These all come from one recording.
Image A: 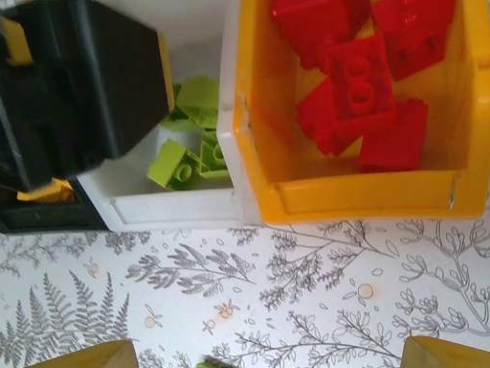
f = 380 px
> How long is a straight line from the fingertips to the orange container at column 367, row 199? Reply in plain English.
0.128 m in a straight line.
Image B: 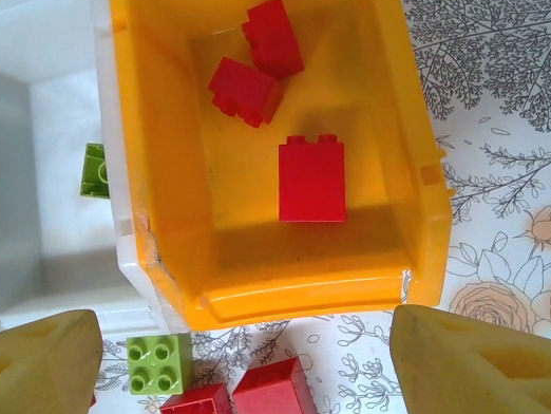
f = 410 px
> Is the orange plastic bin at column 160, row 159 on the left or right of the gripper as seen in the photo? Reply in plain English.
Left, that's it.
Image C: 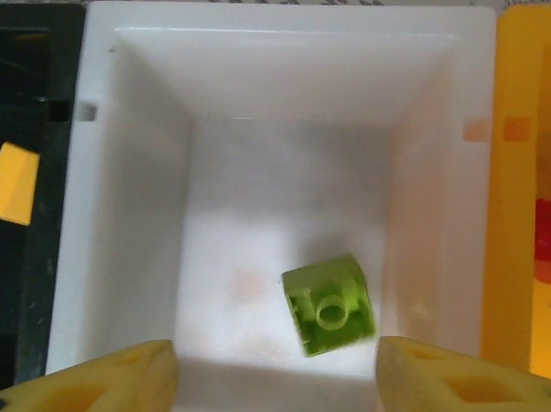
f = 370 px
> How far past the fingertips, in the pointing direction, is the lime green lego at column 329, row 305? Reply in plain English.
Estimated 0.046 m.
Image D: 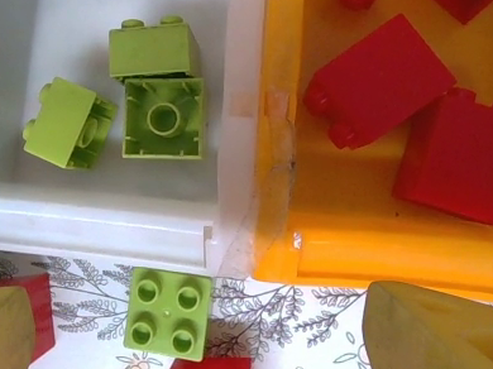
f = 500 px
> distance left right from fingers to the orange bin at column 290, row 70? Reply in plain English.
Should be 0.026 m right.
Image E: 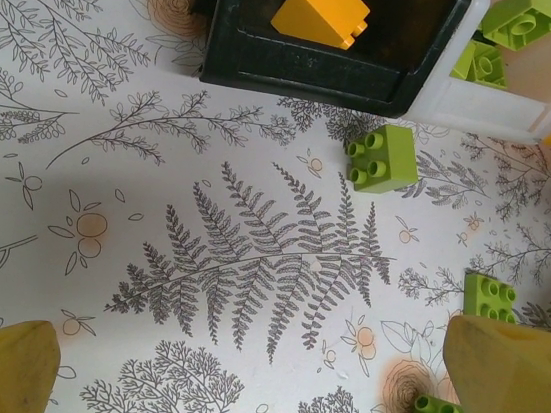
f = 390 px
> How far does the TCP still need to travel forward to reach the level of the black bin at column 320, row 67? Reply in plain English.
0.130 m or so.
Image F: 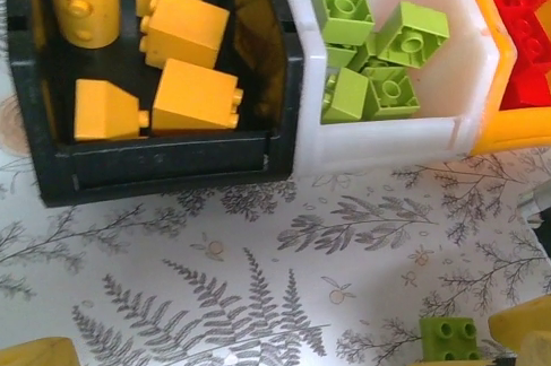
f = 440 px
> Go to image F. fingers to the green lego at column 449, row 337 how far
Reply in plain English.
About 0.182 m from the green lego at column 449, row 337.
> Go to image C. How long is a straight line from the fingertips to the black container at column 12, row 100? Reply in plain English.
Roughly 0.189 m.
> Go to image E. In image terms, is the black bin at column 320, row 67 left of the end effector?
no
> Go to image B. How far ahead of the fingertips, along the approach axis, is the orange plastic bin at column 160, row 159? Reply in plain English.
I'd say 0.102 m.
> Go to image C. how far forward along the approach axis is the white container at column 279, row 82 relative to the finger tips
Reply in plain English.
Roughly 0.084 m.
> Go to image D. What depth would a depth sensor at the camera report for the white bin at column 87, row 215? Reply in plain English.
Roughly 0.177 m from the viewpoint.
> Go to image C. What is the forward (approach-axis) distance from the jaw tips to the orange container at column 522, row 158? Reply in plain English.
That'd be 0.023 m.
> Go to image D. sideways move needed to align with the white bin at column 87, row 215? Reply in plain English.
Should be 0.038 m left.
